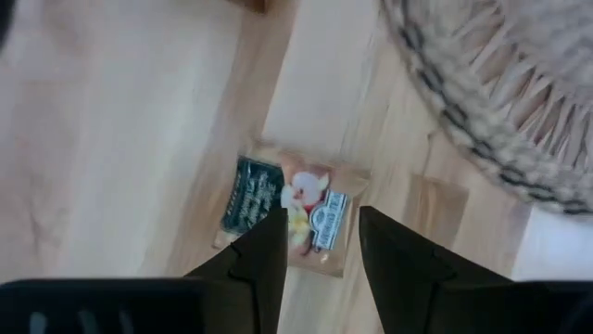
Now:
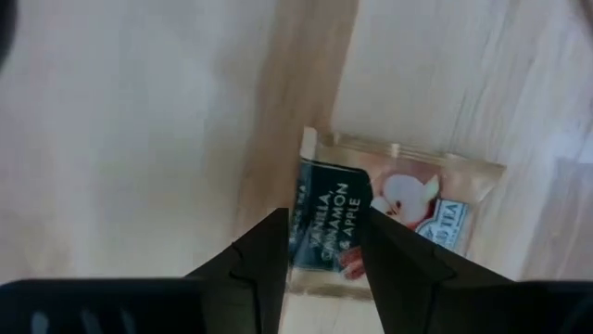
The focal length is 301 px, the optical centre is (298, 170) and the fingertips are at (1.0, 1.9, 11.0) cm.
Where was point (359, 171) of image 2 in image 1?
[276, 167]
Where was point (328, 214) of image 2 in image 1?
[253, 194]
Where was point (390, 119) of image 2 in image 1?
[300, 135]
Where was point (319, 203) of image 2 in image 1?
[248, 186]
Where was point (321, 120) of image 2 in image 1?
[255, 130]
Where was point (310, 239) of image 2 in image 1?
[241, 211]
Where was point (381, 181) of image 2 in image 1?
[290, 175]
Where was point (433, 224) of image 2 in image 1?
[324, 208]
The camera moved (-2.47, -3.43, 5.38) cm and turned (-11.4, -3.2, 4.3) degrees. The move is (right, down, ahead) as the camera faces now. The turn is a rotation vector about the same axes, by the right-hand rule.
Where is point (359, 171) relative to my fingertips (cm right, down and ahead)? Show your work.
In image 1: (276, 167)
Lens distortion: small
With the camera's turn undone = (276, 167) rotated by (11.4, 3.2, -4.3) degrees = (290, 107)
Parallax in x = 290 - 359 = -69 px
Pixels from centre = 290 - 298 = -8 px
Depth = (focal length × move right - pixels from centre × move ahead) / parallax = (301 × (-2.47) - (-8) × 5.38) / (-69) = (-743.47 - (-43.04)) / (-69) = -700.43 / (-69) = 10.2 cm
Right of the camera = (x - centre x) × depth / focal length = (359 - 298) × 10.2 / 301 = 2.1 cm
Down from the camera = (y - centre y) × depth / focal length = (171 - 170) × 10.2 / 301 = 0.0 cm
From the fingertips = (right, down, depth) - fingertips = (2.1, 0.0, 10.2) - (1.0, 1.9, 11.0) = (1.1, -1.9, -0.8) cm
Is that point where the fingertips would close? no
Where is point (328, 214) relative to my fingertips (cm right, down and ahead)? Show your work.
In image 1: (253, 194)
Lens distortion: small
With the camera's turn undone = (253, 194) rotated by (11.4, 3.2, -4.3) degrees = (270, 137)
Parallax in y = 137 - 214 = -77 px
Pixels from centre = 137 - 170 = -33 px
Depth = (focal length × move down - pixels from centre × move ahead) / parallax = (301 × (-3.43) - (-33) × 5.38) / (-77) = (-1032.43 - (-177.54)) / (-77) = -854.89 / (-77) = 11.1 cm
Right of the camera = (x - centre x) × depth / focal length = (328 - 298) × 11.1 / 301 = 1.1 cm
Down from the camera = (y - centre y) × depth / focal length = (214 - 170) × 11.1 / 301 = 1.6 cm
From the fingertips = (right, down, depth) - fingertips = (1.1, 1.6, 11.1) - (1.0, 1.9, 11.0) = (0.1, -0.3, 0.1) cm
Is that point where the fingertips would close? yes
